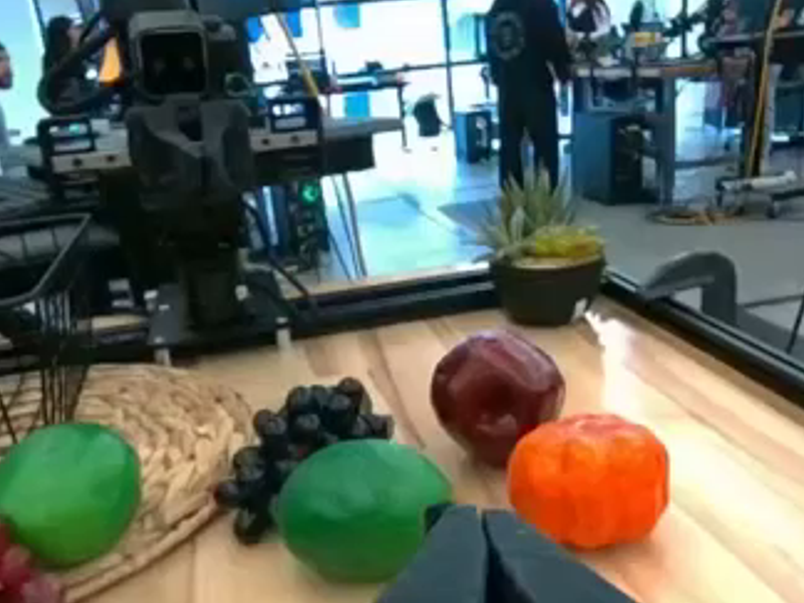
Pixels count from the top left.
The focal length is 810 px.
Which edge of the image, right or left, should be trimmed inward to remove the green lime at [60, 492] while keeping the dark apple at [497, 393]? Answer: Left.
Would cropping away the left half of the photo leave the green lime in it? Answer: No.
